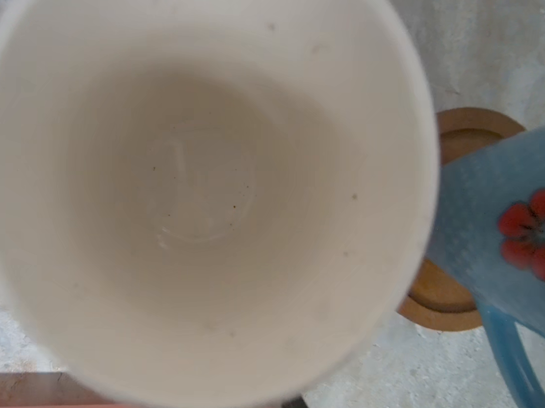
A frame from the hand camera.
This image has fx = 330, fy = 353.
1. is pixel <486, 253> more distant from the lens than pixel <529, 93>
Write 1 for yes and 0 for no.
0
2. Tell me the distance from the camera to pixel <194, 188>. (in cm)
14.8 centimetres
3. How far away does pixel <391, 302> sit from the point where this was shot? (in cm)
6.6 centimetres
